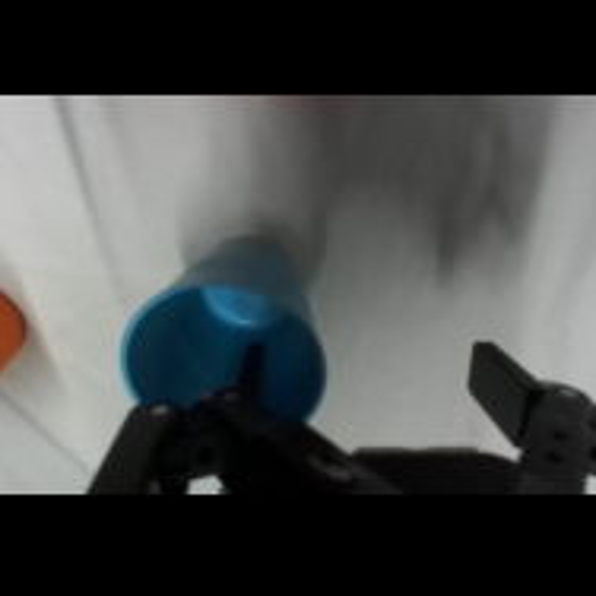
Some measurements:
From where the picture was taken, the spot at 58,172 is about 19.8 cm away.
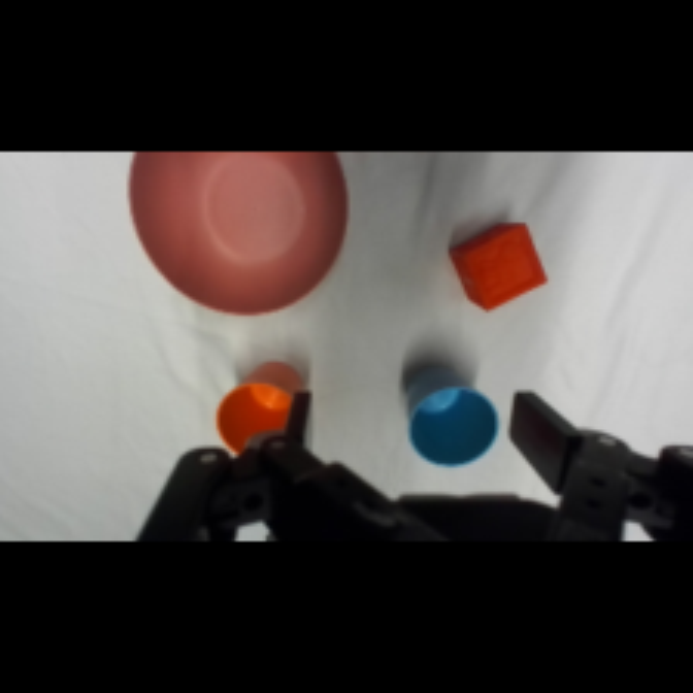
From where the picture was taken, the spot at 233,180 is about 34.9 cm away.
